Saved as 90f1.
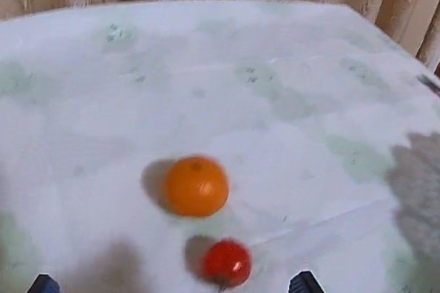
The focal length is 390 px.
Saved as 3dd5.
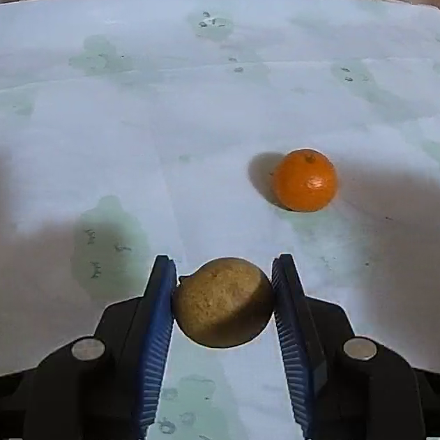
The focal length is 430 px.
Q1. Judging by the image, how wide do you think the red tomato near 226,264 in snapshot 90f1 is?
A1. 0.028 m

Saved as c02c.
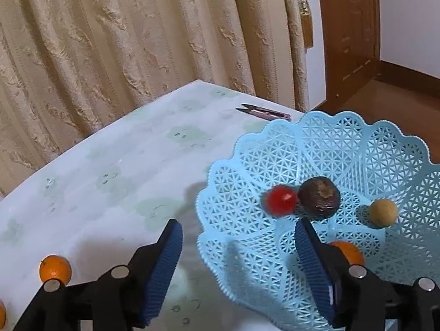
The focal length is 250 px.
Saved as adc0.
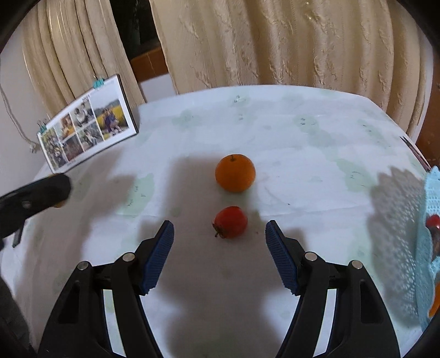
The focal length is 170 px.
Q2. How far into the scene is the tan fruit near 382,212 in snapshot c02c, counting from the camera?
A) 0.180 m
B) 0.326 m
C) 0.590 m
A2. A) 0.180 m

